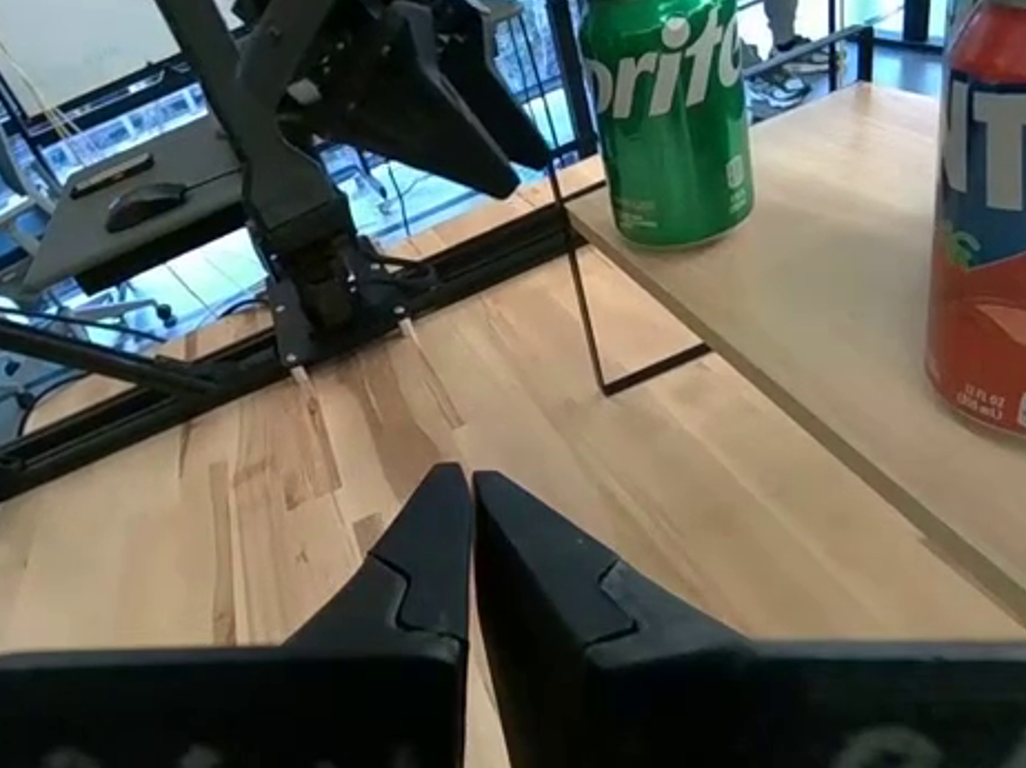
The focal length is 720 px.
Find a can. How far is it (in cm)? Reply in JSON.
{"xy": [660, 18], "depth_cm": 28.7}
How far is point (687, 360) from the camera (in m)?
0.51
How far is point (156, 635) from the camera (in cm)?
46.5
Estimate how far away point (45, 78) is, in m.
2.79
